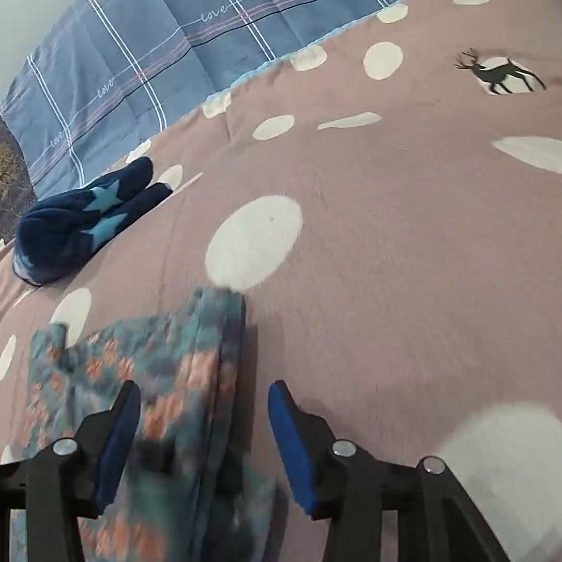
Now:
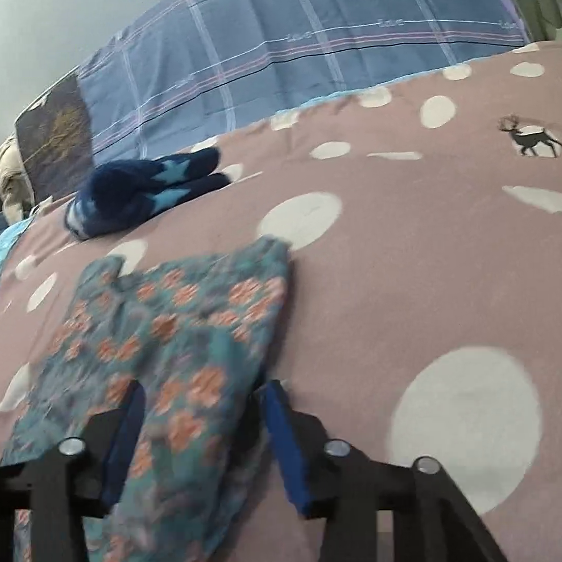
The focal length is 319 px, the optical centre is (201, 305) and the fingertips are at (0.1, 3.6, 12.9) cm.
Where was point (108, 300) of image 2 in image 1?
[59, 382]
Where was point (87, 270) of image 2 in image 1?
[34, 342]
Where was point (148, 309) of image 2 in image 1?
[100, 395]
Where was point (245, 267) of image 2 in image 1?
[189, 332]
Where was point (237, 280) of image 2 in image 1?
[182, 353]
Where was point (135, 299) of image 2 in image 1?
[84, 380]
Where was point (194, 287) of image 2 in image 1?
[130, 362]
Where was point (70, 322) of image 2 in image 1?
[31, 409]
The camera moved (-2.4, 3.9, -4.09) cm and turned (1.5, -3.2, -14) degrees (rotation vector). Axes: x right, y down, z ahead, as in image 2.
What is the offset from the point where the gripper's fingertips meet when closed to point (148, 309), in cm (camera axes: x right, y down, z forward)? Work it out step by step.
In image 1: (100, 395)
Lens distortion: small
Corrected for the turn = (100, 395) rotated by (-1.5, 3.2, 14) degrees = (99, 378)
Parallax in y = 378 - 309 = 69 px
Pixels from centre = 378 - 305 = 73 px
Depth = (focal length * move down - pixels from centre * move ahead) / parallax = (319 * 3.9 - 73 * (-4.09)) / 69 = (1244.1 - (-298.57)) / 69 = 1542.67 / 69 = 22.4 cm
Right of the camera = (x - centre x) * depth / focal length = (148 - 201) * 22.4 / 319 = -3.7 cm
Down from the camera = (y - centre y) * depth / focal length = (309 - 305) * 22.4 / 319 = 0.3 cm
From the fingertips = (right, down, depth) - fingertips = (-3.7, 0.3, 22.4) - (0.1, 3.6, 12.9) = (-3.8, -3.3, 9.5) cm
Between the fingers? no
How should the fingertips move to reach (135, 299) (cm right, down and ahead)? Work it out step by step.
In image 1: (84, 380)
Lens distortion: small
Corrected for the turn = (84, 380) rotated by (-1.5, 3.2, 14) degrees = (88, 359)
Parallax in y = 359 - 299 = 60 px
Pixels from centre = 359 - 305 = 54 px
Depth = (focal length * move down - pixels from centre * move ahead) / parallax = (319 * 3.9 - 54 * (-4.09)) / 60 = (1244.1 - (-220.86)) / 60 = 1464.96 / 60 = 24.4 cm
Right of the camera ~ -5.2 cm
Down from the camera ~ -0.5 cm
From the fingertips = (right, down, depth) - fingertips = (-5.2, -0.5, 24.4) - (0.1, 3.6, 12.9) = (-5.3, -4.1, 11.5) cm
Between the fingers? no
